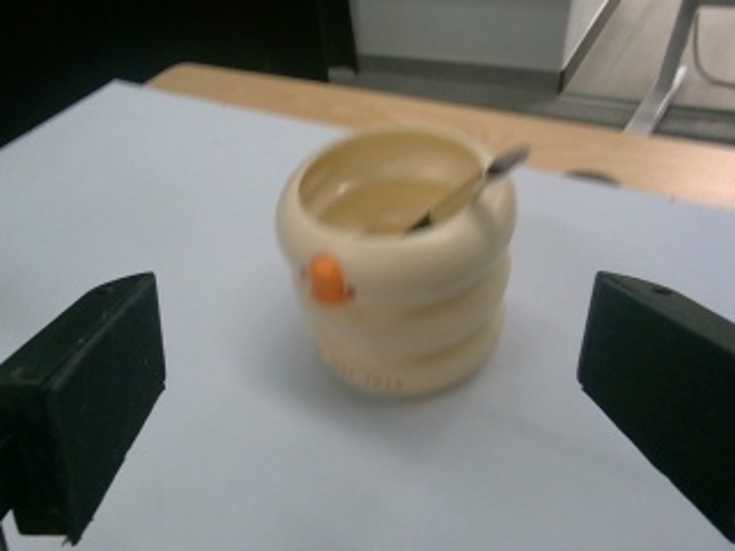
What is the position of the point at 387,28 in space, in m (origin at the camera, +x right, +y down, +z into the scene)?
(0.065, -0.867, 1.759)

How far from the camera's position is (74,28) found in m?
1.096

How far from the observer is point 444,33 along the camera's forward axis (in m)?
1.677

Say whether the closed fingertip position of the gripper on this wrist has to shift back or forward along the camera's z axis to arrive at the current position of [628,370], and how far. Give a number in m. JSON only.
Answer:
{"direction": "back", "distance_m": 0.023}

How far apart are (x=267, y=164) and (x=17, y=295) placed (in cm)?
21.3

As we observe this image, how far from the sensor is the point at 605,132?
41.6 cm

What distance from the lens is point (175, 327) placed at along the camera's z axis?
0.300 meters

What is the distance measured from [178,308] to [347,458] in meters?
0.151

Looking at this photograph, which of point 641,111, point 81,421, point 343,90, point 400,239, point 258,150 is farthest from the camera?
point 641,111

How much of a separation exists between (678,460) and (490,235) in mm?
120

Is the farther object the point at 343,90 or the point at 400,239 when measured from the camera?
the point at 343,90

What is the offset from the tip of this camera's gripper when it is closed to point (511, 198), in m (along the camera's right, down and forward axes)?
(0.057, -0.037, 0.090)

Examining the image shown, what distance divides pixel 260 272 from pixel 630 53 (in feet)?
6.058

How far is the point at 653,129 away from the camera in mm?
1400

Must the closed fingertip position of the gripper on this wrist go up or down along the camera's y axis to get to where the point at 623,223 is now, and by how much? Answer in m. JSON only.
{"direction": "up", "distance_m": 0.038}

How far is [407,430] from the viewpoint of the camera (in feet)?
0.777

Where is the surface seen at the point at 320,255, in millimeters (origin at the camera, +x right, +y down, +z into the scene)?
(-18, -7, 189)

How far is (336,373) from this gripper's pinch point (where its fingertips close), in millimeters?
157

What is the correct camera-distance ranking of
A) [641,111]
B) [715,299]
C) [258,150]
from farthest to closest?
[641,111] > [258,150] > [715,299]

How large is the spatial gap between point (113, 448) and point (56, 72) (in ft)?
4.354

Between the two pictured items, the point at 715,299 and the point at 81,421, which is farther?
the point at 715,299

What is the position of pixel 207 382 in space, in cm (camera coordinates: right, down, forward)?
(-8.8, 5.9, 26.8)

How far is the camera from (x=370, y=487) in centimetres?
22.0

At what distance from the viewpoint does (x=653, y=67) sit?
165.3cm

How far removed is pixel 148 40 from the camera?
1.264 metres

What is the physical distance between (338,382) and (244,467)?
6.2 centimetres

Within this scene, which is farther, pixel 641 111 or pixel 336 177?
pixel 641 111
